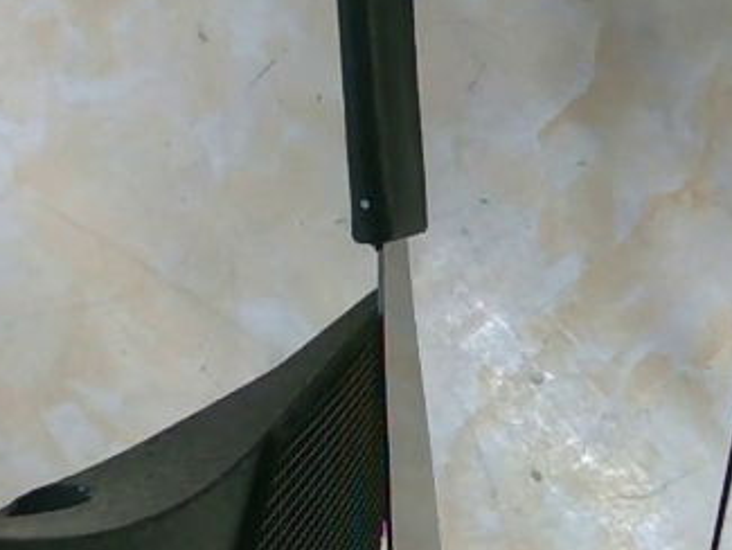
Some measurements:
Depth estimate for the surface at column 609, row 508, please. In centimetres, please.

Roughly 22.1 centimeters.

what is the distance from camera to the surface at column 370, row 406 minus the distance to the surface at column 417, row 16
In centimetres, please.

Looks like -8.0 centimeters.

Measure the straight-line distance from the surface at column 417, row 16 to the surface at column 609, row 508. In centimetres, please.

I'd say 11.8 centimeters.

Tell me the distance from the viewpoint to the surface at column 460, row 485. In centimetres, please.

Roughly 23.3 centimeters.

